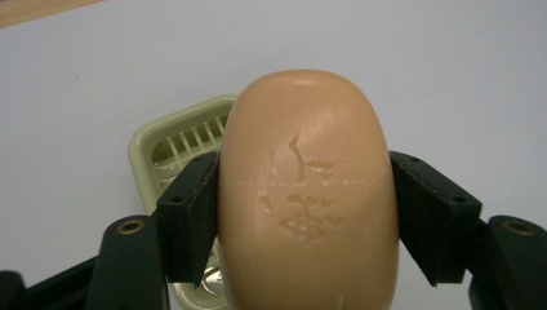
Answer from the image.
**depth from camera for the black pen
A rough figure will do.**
I can't answer that: there isn't a black pen in the photo.

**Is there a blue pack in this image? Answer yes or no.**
no

